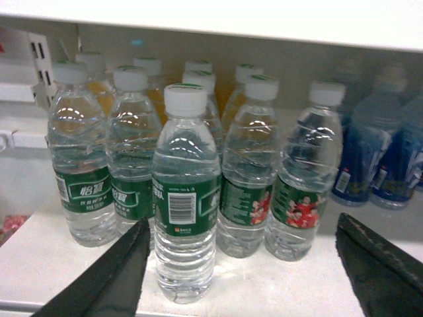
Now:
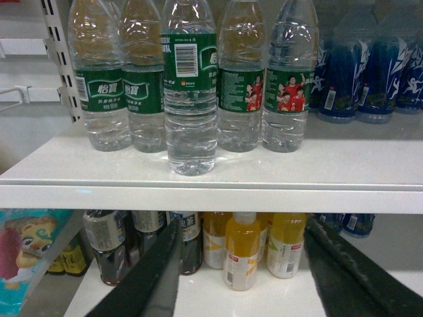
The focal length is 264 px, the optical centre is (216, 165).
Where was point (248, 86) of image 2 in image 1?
[255, 202]
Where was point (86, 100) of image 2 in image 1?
[67, 200]
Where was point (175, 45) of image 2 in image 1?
[169, 194]
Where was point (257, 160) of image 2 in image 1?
[258, 274]
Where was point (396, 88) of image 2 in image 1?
[417, 177]
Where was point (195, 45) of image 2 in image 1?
[193, 194]
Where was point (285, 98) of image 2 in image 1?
[295, 215]
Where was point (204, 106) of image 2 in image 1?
[200, 245]
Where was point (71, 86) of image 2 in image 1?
hidden
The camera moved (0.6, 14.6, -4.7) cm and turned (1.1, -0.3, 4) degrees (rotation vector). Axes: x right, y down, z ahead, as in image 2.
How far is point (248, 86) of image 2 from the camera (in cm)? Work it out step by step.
In image 1: (255, 202)
Lens distortion: small
Without the rotation = (255, 202) rotated by (-1.1, 0.3, -4) degrees = (259, 204)
Parallax in y = 204 - 86 = 118 px
Pixels from centre = 204 - 165 = 39 px
Depth = (focal length × move down - pixels from centre × move ahead) / parallax = (264 × 14.6 - 39 × (-4.7)) / 118 = (3854.4 - (-183.3)) / 118 = 4037.7 / 118 = 34.2 cm
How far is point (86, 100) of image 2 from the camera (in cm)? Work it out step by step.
In image 1: (67, 200)
Lens distortion: small
Without the rotation = (67, 200) rotated by (-1.1, 0.3, -4) degrees = (71, 215)
Parallax in y = 215 - 100 = 115 px
Pixels from centre = 215 - 165 = 50 px
Depth = (focal length × move down - pixels from centre × move ahead) / parallax = (264 × 14.6 - 50 × (-4.7)) / 115 = (3854.4 - (-235)) / 115 = 4089.4 / 115 = 35.6 cm
